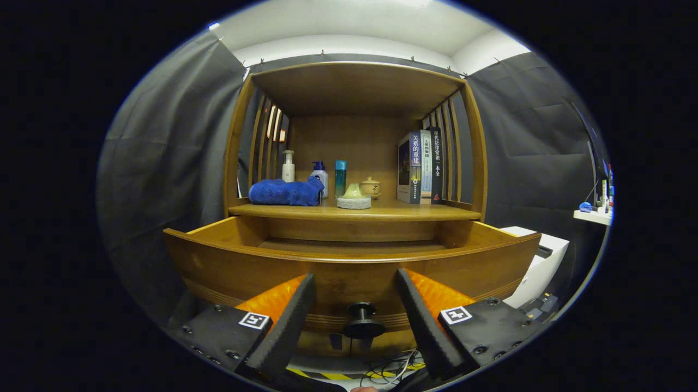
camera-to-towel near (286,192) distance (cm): 40
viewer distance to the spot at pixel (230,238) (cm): 30
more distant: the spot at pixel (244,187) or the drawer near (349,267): spot at pixel (244,187)
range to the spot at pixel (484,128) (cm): 112
